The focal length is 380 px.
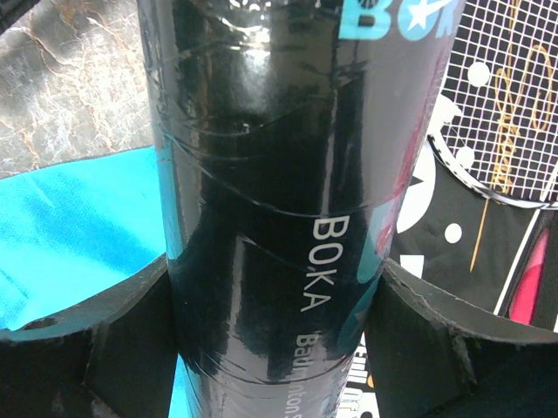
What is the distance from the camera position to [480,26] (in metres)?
0.289

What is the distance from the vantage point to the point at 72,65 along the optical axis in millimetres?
247

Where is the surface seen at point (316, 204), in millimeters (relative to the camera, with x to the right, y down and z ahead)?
(7, -1, 70)

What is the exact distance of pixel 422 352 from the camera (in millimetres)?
80

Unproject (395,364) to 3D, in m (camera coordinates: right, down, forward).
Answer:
(0.031, 0.041, 0.098)

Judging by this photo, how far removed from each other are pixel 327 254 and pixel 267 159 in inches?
1.00

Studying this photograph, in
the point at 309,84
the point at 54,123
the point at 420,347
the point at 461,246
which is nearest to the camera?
the point at 309,84

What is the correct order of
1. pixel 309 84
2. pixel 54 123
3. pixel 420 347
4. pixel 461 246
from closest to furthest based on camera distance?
1. pixel 309 84
2. pixel 420 347
3. pixel 54 123
4. pixel 461 246

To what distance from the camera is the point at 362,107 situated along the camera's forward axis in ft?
0.200

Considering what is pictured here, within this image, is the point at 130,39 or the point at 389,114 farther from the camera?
the point at 130,39

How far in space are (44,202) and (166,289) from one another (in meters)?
0.173

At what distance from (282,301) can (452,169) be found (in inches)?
10.14

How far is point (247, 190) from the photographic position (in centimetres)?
6.9

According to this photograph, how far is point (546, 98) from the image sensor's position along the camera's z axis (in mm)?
307

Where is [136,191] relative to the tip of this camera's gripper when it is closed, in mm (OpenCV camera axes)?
(-94, -29, 104)

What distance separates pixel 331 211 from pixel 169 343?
0.071m

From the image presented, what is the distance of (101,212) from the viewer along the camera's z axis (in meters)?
0.248

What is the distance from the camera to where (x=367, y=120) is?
0.206 feet

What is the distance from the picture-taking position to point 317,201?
70 mm

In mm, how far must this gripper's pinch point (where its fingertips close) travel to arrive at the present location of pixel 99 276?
151

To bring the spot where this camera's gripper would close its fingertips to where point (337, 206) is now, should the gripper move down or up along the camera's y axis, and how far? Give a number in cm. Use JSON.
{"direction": "up", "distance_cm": 1.8}

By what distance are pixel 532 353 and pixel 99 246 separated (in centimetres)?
24.9

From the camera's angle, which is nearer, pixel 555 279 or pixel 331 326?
pixel 331 326

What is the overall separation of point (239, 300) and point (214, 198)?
27 mm

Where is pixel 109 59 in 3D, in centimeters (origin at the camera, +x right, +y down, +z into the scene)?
(-11.4, -10.0, 25.1)

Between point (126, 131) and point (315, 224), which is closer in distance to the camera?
point (315, 224)

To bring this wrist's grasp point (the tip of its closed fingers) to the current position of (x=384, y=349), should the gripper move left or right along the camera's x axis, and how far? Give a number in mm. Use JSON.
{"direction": "right", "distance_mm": 32}
